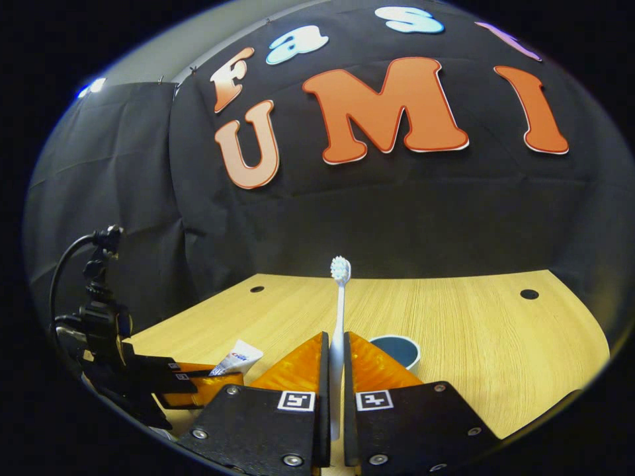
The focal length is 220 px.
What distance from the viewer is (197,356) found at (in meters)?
0.334

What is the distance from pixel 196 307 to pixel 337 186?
62.9 cm

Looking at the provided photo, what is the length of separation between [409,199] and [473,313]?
333mm

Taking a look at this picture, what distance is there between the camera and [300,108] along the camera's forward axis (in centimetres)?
47.8

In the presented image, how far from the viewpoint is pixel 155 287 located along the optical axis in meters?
0.627

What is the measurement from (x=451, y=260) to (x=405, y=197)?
226 millimetres

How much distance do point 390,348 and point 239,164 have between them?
0.739 meters

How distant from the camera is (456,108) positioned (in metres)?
0.302

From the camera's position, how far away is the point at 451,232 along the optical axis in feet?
1.467

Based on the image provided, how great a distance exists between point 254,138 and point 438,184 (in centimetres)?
56.5

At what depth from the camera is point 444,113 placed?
1.055 feet

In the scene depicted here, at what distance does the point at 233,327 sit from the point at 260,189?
0.485 m

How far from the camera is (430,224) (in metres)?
0.468

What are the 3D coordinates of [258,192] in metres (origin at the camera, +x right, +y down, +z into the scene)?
(-0.201, -0.176, 0.682)

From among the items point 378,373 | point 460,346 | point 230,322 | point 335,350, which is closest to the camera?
point 378,373

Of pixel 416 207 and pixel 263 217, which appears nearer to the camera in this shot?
pixel 416 207

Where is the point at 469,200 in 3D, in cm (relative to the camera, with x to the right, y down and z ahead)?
(34.9, -10.3, 39.2)

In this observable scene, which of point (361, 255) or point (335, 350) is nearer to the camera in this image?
point (335, 350)

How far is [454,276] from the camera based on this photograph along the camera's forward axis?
488 millimetres

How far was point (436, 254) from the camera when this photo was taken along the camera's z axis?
490 mm

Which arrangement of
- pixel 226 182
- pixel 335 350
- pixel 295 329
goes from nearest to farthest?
1. pixel 335 350
2. pixel 295 329
3. pixel 226 182

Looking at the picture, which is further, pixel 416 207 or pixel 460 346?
pixel 416 207

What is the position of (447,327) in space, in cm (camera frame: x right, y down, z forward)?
(24.2, 19.1, 30.9)
